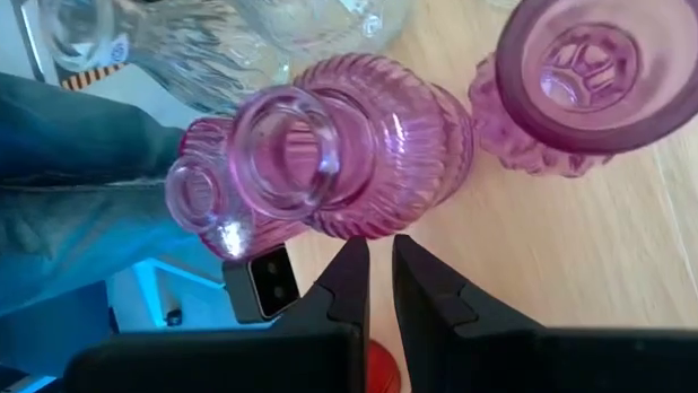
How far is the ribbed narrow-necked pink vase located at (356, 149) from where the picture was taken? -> It's roughly 0.101 m from the lens.
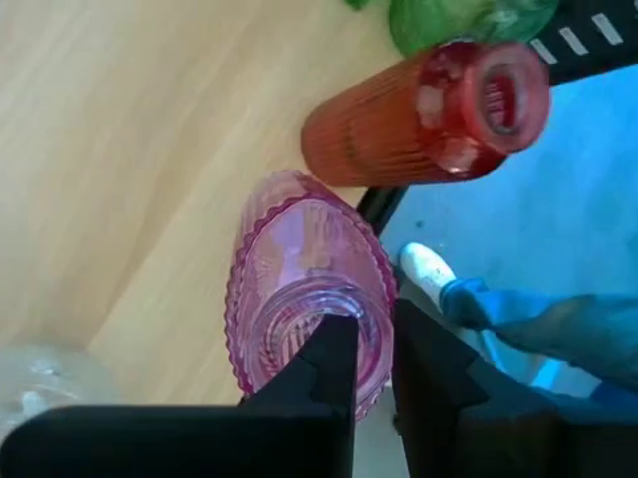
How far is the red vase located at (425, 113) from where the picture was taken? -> It's roughly 0.151 m from the lens.
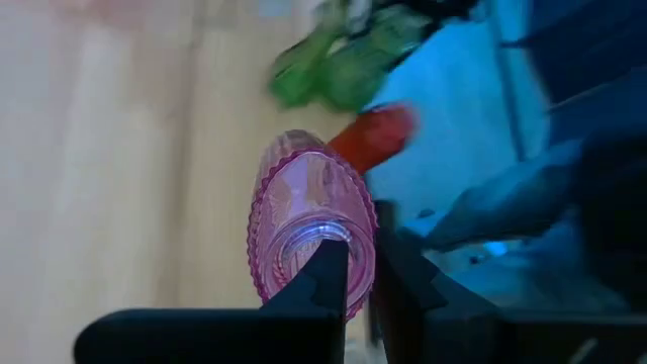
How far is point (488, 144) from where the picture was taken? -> It's roughly 1.868 m from the lens.
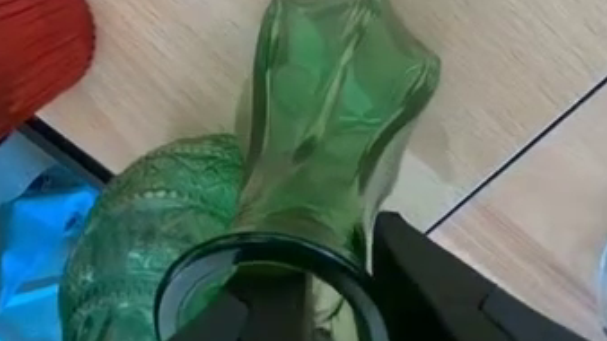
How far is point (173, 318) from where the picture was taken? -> It's roughly 0.097 m from the lens.
